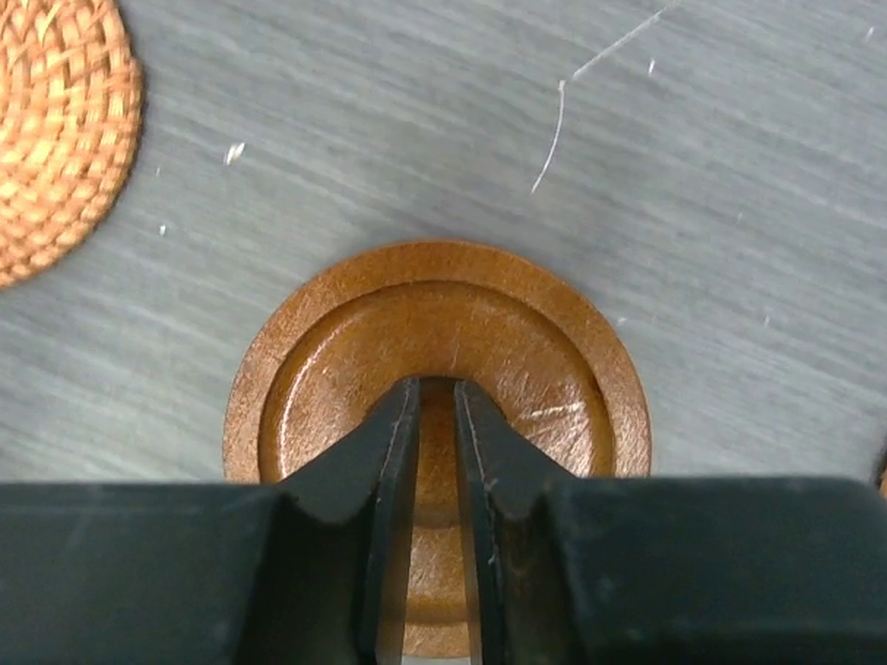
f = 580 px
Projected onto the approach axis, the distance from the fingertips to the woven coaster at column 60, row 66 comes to 5.8 cm.
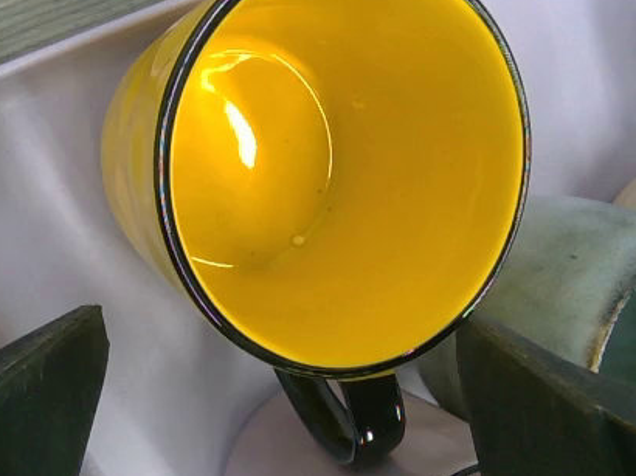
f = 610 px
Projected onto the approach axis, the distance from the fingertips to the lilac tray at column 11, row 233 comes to 3.2 cm.
